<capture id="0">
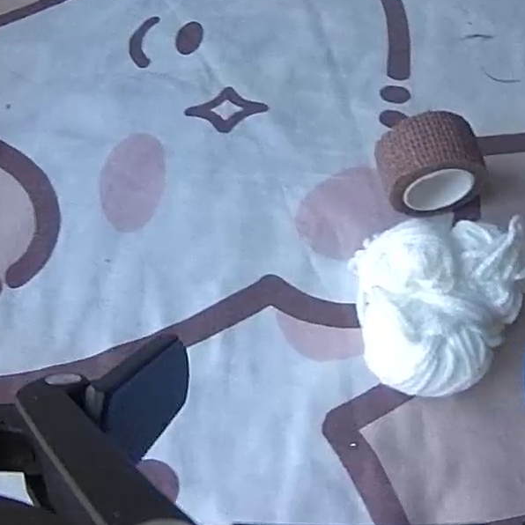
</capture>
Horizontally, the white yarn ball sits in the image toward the right.
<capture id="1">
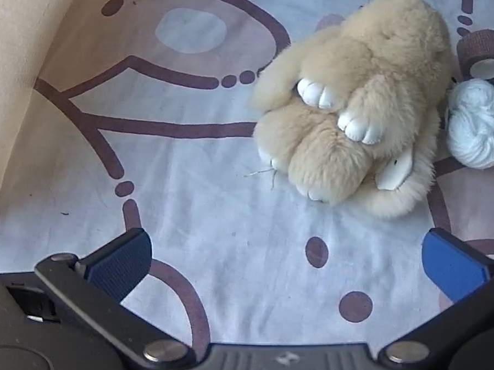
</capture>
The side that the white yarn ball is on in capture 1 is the right.
